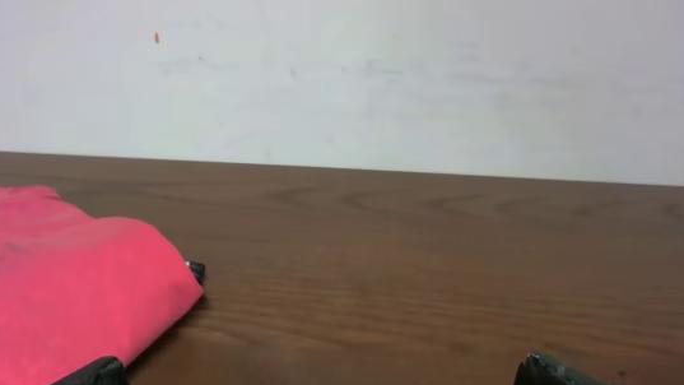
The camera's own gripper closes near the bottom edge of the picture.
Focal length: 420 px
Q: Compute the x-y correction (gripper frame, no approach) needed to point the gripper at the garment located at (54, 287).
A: Go 0.172 m to the left and 0.076 m down.
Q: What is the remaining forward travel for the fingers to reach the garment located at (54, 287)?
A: 0.147 m from the fingertips.
